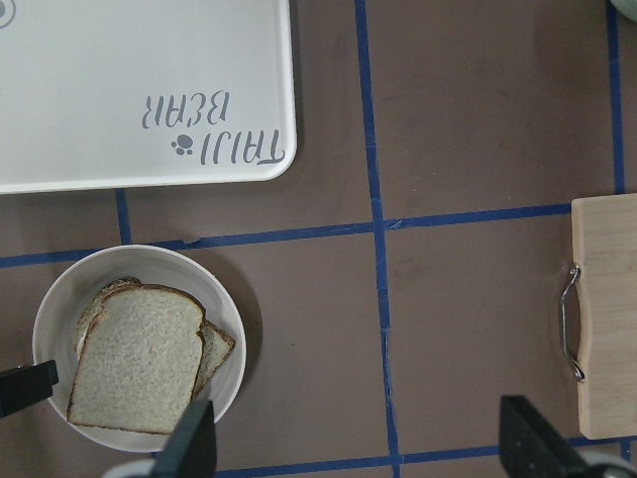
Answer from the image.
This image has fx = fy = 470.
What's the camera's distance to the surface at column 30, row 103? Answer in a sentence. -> It's 44.2 centimeters away.
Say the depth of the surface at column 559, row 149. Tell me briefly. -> Depth: 45.1 centimeters.
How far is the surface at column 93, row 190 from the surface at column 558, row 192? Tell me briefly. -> Best guess: 45.0 centimeters.
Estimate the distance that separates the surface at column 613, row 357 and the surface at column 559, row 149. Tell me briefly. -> approx 20.8 centimeters
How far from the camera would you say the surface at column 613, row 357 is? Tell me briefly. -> 45.1 centimeters.
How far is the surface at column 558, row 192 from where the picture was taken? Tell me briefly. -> 45.4 centimeters or so.
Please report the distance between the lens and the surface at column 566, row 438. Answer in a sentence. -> It's about 47.5 centimeters away.
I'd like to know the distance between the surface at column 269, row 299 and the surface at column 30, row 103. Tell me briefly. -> Around 29.2 centimeters.
